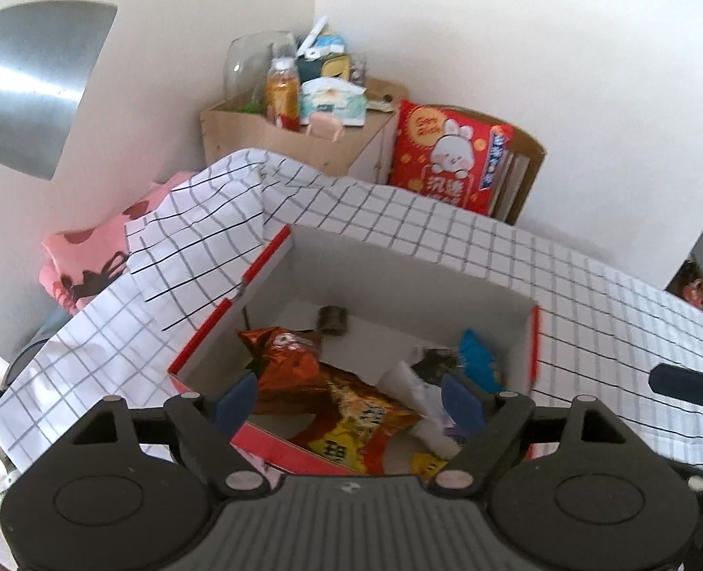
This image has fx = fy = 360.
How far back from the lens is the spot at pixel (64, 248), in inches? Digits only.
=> 16.3
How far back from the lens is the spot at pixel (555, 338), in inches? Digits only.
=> 17.0
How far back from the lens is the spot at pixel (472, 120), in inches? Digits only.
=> 37.9
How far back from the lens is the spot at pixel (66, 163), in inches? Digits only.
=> 15.9
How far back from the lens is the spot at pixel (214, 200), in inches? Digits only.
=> 20.9
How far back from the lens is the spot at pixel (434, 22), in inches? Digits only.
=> 34.0
